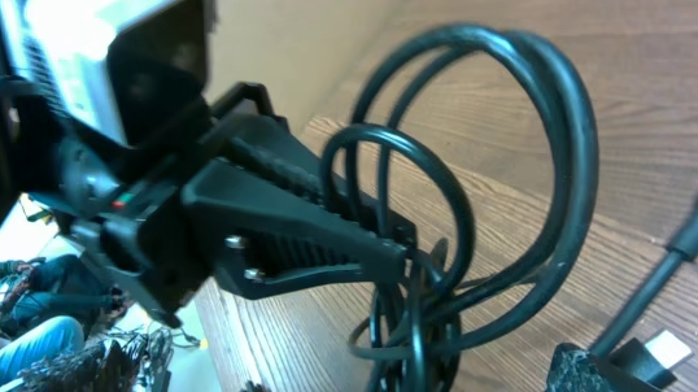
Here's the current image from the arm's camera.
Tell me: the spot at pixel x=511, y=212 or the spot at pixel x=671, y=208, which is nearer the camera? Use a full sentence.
Out of the spot at pixel x=511, y=212 and the spot at pixel x=671, y=208, closest to the camera is the spot at pixel x=671, y=208.
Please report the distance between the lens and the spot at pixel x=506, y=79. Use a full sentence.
The camera's distance to the spot at pixel x=506, y=79 comes out to 54.5 cm.
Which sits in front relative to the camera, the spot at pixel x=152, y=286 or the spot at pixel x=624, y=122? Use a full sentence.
Looking at the spot at pixel x=152, y=286 and the spot at pixel x=624, y=122, the camera sits closer to the spot at pixel x=152, y=286.
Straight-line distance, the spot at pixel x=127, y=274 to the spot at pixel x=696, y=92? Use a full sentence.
The spot at pixel x=127, y=274 and the spot at pixel x=696, y=92 are 45.8 cm apart.
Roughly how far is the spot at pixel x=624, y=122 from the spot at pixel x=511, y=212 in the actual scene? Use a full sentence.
The vector from the spot at pixel x=624, y=122 to the spot at pixel x=511, y=212 has a length of 13.2 cm.
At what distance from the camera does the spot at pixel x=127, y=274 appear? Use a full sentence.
The camera sees the spot at pixel x=127, y=274 at a depth of 14.5 cm.
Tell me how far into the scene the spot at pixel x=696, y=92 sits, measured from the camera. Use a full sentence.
The distance from the camera to the spot at pixel x=696, y=92 is 37.0 cm.
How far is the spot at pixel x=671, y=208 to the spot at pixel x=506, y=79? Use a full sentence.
The segment joining the spot at pixel x=671, y=208 and the spot at pixel x=506, y=79 has a length of 27.3 cm.
